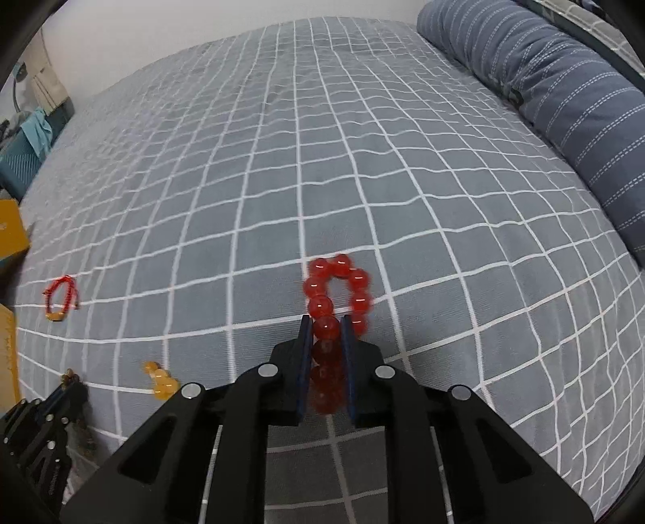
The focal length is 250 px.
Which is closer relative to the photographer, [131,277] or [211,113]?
[131,277]

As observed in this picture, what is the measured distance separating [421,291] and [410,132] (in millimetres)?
200

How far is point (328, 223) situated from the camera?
17.4cm

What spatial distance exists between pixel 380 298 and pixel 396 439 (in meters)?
0.098

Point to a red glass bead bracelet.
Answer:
[338,282]

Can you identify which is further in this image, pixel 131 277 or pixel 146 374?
pixel 131 277

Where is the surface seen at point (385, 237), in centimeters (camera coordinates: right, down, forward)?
(3.8, -1.7, 16.5)

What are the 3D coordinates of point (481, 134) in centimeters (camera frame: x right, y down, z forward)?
(20.3, -17.2, 25.4)

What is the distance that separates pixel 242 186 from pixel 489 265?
0.685ft

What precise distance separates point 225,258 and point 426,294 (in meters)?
0.135

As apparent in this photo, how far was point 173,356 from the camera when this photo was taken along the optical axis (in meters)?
0.126

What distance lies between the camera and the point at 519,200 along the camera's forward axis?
0.182m

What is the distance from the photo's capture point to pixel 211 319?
0.139 m

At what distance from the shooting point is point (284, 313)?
5.53 inches

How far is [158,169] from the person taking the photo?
240mm

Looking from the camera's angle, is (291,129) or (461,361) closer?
(461,361)

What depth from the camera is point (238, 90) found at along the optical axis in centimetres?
35.0

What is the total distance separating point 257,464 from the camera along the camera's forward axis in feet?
0.132
